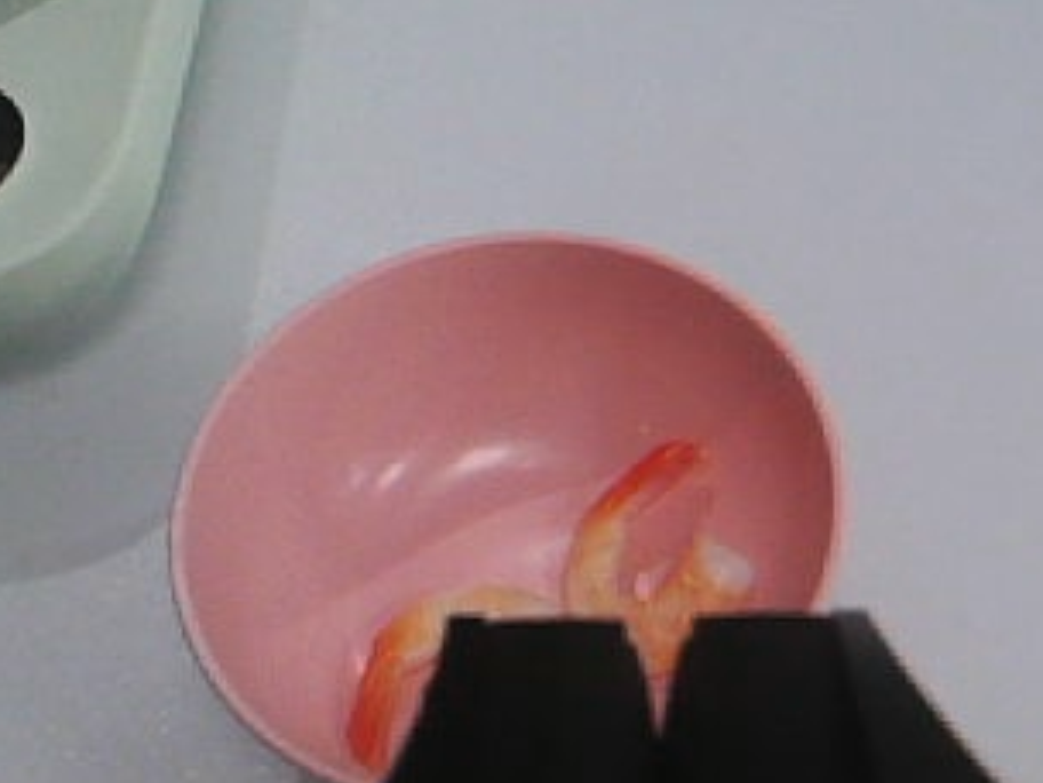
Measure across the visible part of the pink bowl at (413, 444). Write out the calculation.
True size: about 13.5 cm
Opposite edges: (180, 606), (789, 356)
Size in the image = sqrt((789 - 180)^2 + (606 - 356)^2) = 658 px
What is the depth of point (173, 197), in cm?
47.0
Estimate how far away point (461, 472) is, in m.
0.399
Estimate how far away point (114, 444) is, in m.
0.422
